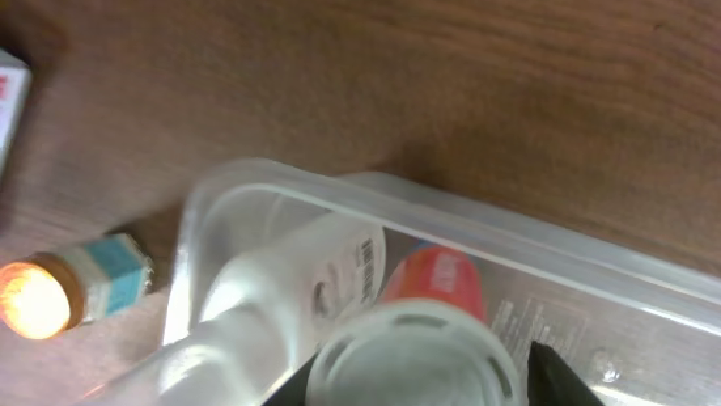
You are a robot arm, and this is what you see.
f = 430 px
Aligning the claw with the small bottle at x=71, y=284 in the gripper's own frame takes 16.1 cm left and 3.9 cm down.
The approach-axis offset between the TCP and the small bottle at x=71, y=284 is 9.2 cm.
